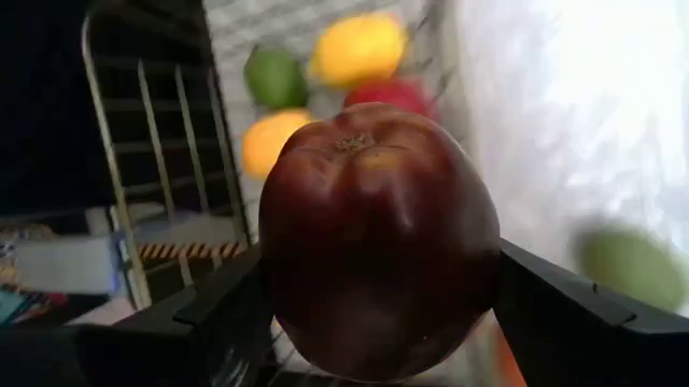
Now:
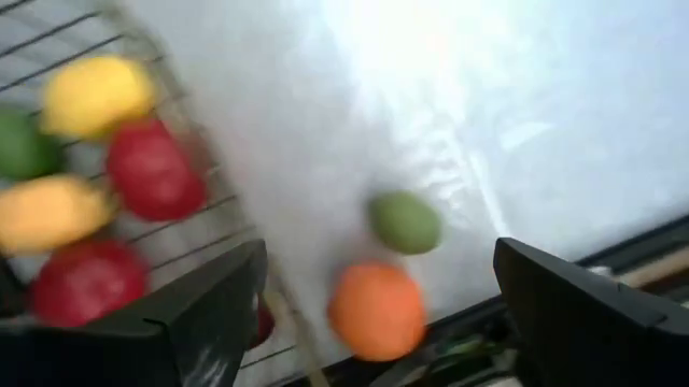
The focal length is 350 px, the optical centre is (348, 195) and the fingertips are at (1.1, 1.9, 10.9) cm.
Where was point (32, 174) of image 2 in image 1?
[283, 107]
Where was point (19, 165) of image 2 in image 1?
[278, 97]
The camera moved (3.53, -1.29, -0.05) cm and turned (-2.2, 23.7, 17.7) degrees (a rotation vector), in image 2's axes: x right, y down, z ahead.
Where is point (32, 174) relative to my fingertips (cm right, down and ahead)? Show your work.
Match in image 1: (283, 107)
Lens distortion: too large to triangulate
Depth ≈ 22.7 cm
Right of the camera ≈ -20.8 cm
Down from the camera ≈ -1.3 cm
Offset = (right, down, depth) − fingertips = (-20.8, -1.3, 22.7) − (1.1, 1.9, 10.9) = (-21.9, -3.2, 11.8) cm
Between the fingers? no
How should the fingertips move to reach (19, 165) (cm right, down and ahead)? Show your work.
Match in image 1: (278, 97)
Lens distortion: too large to triangulate
Depth ≈ 22.1 cm
Right of the camera ≈ -21.1 cm
Down from the camera ≈ -1.9 cm
Offset = (right, down, depth) − fingertips = (-21.1, -1.9, 22.1) − (1.1, 1.9, 10.9) = (-22.2, -3.8, 11.2) cm
Between the fingers? no
